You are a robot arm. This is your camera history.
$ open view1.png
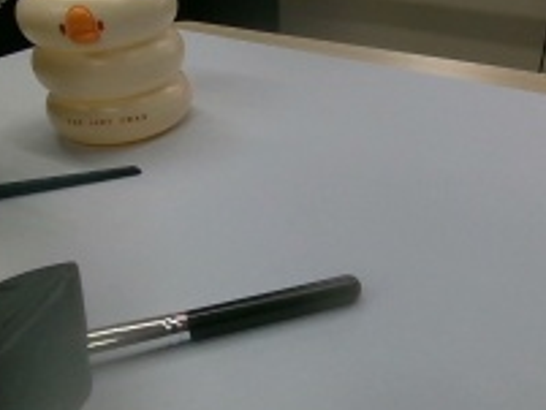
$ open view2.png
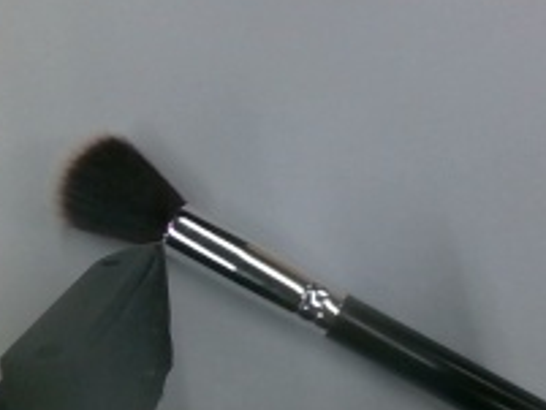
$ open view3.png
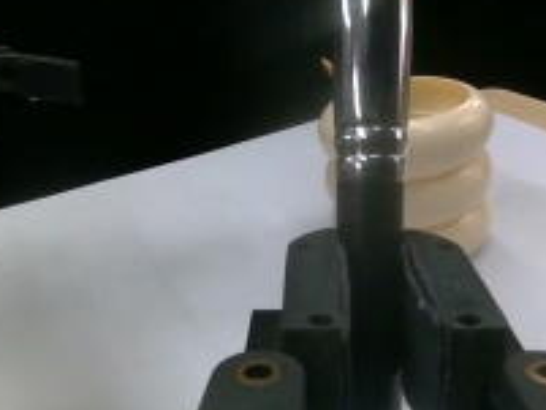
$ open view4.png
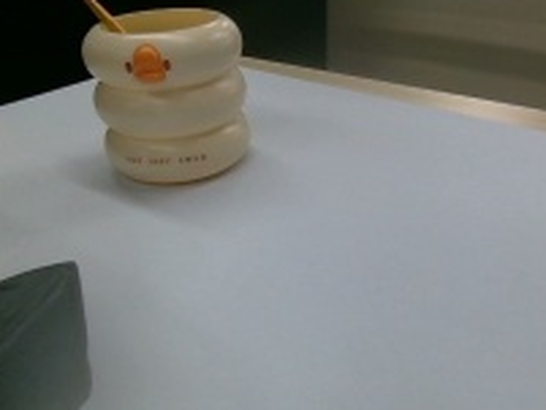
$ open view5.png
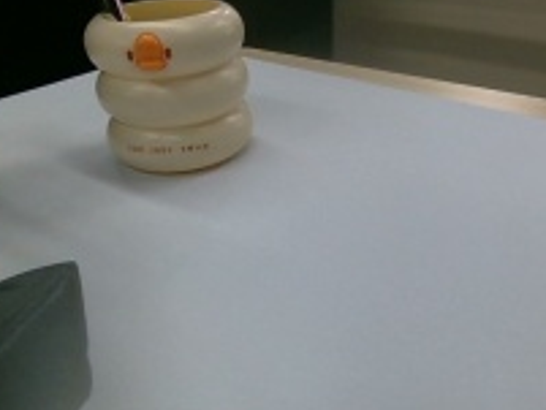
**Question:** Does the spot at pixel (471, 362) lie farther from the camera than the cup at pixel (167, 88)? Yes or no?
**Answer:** no

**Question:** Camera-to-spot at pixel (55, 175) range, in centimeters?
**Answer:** about 42.1 cm

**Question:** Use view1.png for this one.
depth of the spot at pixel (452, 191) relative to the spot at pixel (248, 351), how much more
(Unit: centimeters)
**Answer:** about 8.9 cm

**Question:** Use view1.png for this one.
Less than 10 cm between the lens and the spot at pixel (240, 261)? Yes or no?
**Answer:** no

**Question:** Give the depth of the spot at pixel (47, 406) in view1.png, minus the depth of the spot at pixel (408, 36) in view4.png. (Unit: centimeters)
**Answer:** -154.9 cm

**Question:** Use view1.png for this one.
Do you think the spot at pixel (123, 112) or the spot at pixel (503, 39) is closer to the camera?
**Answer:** the spot at pixel (123, 112)

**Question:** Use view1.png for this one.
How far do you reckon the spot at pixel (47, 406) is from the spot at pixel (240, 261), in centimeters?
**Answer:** about 20.4 cm

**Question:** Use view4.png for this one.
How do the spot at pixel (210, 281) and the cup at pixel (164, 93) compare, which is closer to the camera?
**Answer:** the spot at pixel (210, 281)

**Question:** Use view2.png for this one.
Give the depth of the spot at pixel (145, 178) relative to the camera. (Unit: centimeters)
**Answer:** about 14.9 cm

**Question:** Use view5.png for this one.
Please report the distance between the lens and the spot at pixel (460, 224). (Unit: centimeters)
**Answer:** about 31.2 cm

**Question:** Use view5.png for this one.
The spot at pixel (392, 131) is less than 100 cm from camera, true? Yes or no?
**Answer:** yes

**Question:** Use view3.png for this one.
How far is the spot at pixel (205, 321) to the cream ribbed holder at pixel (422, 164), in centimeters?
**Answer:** about 15.5 cm

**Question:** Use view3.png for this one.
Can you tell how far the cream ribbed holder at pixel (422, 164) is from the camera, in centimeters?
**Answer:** about 30.9 cm

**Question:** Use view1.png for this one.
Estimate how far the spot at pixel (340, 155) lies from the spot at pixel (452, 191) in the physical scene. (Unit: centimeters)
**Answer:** about 7.8 cm

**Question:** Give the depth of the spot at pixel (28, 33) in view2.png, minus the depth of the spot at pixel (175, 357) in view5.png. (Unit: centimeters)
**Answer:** -7.1 cm

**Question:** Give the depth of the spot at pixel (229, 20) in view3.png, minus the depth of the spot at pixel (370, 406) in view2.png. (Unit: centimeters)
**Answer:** 74.4 cm

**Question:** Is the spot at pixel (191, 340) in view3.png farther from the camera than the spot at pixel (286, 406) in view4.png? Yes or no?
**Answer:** yes

